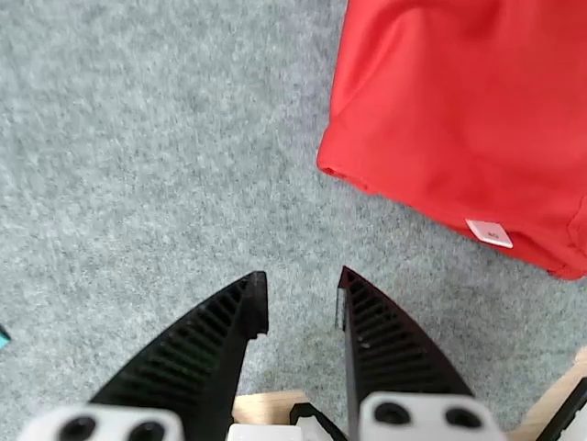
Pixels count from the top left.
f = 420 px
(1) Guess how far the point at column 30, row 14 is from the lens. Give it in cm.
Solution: 19.6 centimetres
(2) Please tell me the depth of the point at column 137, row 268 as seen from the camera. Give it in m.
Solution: 0.228 metres
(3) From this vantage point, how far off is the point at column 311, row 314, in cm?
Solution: 23.5 centimetres
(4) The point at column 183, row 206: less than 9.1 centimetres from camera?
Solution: no
